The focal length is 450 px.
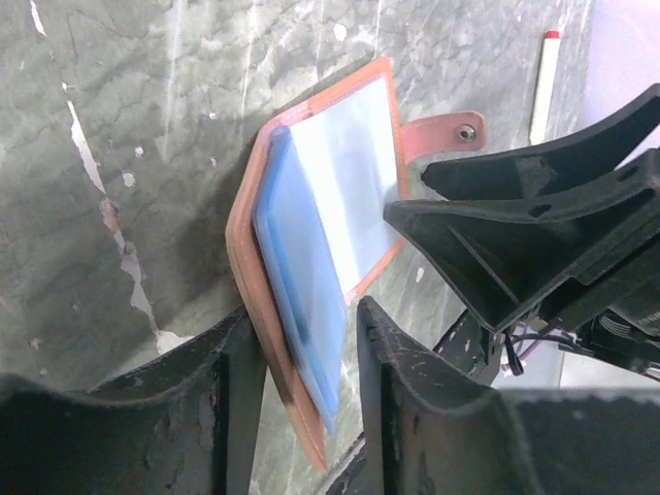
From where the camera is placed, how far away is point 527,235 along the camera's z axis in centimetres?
18.9

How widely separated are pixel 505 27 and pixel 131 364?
12.98 inches

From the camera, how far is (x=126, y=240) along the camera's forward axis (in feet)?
0.444

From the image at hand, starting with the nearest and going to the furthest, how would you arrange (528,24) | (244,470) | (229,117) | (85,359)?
(244,470), (85,359), (229,117), (528,24)

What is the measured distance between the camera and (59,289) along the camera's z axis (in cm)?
12.3

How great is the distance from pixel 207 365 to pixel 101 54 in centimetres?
9.0

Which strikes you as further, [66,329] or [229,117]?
[229,117]

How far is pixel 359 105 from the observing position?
0.681ft

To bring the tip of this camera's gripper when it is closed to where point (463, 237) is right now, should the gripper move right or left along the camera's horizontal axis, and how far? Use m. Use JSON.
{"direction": "right", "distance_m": 0.068}

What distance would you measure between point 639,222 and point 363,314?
10.4cm

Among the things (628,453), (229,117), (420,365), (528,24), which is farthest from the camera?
(528,24)

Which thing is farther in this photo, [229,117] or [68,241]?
[229,117]

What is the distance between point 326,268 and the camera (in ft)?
0.608

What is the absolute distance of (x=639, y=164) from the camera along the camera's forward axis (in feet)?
0.506

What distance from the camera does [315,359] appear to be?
0.149 m

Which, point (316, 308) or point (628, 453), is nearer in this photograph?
point (628, 453)

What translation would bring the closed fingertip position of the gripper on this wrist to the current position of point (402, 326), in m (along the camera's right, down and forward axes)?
(0.053, 0.033, 0.141)

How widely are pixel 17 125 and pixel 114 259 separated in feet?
0.143

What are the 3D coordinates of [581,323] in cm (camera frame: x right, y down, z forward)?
(11.2, 3.4, 19.7)

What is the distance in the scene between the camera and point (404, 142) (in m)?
0.246

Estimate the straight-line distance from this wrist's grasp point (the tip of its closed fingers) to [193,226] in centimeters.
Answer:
4.8

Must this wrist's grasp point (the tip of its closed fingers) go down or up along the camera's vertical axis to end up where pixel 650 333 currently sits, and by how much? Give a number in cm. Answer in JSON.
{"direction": "down", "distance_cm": 2.0}

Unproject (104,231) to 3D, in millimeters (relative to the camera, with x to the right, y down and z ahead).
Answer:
(-66, -5, 130)

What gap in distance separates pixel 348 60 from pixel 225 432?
16.3 cm

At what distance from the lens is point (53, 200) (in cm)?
11.7

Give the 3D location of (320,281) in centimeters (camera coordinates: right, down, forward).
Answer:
(-0.4, 1.3, 17.1)

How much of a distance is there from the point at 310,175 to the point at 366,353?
92 millimetres
